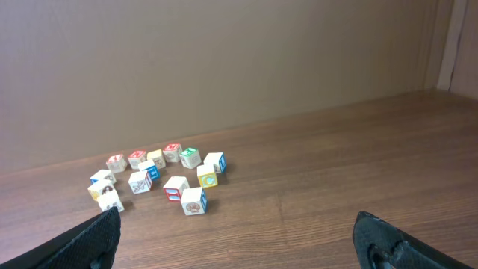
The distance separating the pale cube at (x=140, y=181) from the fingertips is 0.40 meters.
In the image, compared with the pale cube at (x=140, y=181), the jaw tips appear lower.
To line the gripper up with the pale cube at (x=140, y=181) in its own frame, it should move 0.18 meters left and 0.20 meters down.
